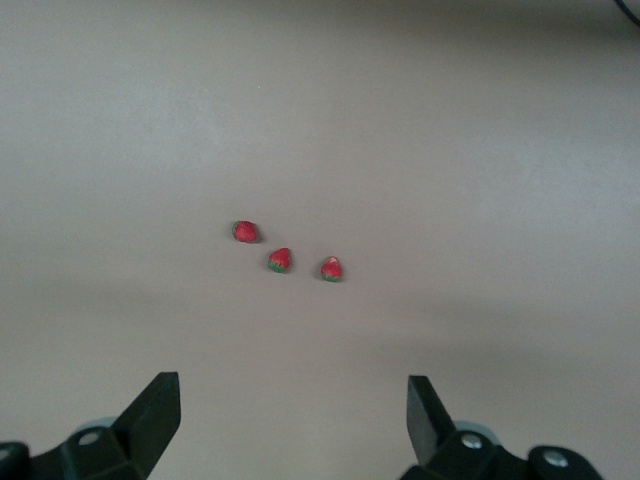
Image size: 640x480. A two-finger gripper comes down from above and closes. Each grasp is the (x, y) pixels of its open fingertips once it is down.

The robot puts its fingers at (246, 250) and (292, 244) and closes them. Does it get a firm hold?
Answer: No

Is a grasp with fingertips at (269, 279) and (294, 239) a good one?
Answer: Yes

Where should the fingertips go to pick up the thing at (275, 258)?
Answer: [[266, 250], [293, 269]]

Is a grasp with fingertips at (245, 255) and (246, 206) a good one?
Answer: Yes

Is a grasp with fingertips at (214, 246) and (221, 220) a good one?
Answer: No

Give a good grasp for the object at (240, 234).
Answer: [[239, 215], [255, 246]]

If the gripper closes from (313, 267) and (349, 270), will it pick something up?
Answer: Yes

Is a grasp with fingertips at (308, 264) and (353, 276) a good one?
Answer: Yes

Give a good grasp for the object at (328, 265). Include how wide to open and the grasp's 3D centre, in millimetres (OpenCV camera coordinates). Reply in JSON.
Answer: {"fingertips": [[315, 270], [348, 269]], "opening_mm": 51, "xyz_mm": [14, 43, 588]}

